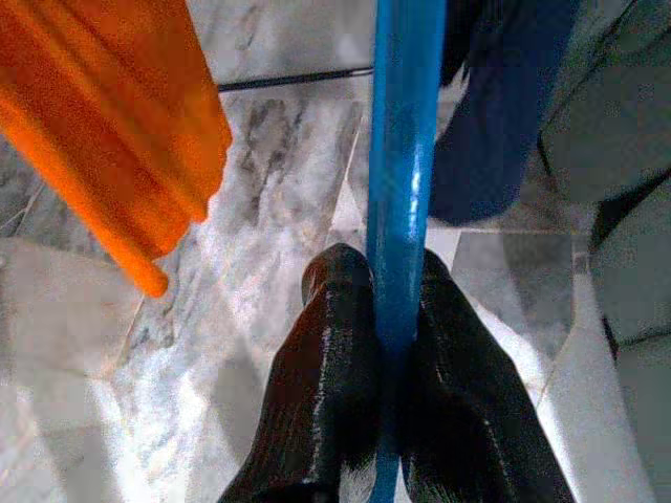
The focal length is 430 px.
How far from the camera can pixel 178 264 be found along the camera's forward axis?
775 mm

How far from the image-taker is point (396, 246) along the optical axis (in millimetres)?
64

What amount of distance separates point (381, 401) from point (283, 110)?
863 mm

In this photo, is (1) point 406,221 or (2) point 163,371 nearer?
(1) point 406,221

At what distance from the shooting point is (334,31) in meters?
0.927

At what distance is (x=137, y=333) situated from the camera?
744 millimetres

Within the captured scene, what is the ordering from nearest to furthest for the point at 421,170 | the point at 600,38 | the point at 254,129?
the point at 421,170, the point at 600,38, the point at 254,129

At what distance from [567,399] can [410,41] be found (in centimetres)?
73.8

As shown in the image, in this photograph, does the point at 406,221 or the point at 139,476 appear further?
the point at 139,476

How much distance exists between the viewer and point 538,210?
0.773m

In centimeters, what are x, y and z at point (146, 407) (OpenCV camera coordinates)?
(-31.7, 26.8, 70.6)

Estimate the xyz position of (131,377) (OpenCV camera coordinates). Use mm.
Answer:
(-349, 224, 722)

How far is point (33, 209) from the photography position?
0.836 meters

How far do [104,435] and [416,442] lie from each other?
0.799 meters

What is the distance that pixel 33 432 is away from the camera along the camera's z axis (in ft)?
2.325

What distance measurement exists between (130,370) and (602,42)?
89.0 centimetres

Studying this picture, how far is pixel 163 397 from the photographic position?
0.709 meters
